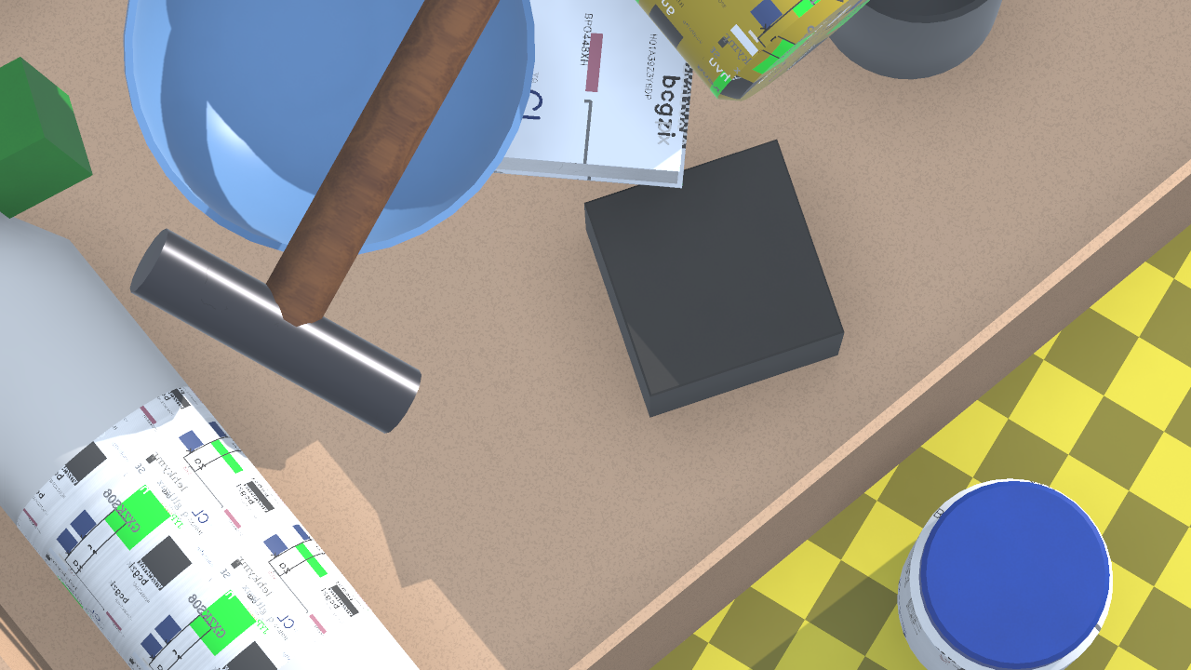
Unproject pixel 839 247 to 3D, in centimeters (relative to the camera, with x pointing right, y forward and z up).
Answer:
(10.1, 176.9, 3.6)

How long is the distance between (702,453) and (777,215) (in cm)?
11.0

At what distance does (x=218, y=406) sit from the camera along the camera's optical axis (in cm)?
176.1

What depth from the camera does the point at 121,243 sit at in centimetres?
177.2

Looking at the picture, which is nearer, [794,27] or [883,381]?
[794,27]

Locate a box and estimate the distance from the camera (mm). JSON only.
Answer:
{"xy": [714, 278], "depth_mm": 1707}

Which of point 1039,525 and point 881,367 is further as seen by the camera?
point 881,367

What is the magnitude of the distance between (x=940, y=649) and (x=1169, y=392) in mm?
175

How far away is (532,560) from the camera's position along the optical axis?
1.749 meters

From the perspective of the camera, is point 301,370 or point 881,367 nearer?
point 301,370

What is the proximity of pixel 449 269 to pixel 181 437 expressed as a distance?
151mm

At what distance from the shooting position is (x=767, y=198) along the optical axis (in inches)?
67.41

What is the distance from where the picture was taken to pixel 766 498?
5.749 feet

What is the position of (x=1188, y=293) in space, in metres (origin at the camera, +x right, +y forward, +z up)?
(0.244, 1.767, 0.017)

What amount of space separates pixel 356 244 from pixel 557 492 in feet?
0.681

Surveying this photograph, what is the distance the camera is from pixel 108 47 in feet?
5.858

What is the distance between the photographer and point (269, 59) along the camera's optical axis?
167.7 cm

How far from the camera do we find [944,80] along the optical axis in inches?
70.07
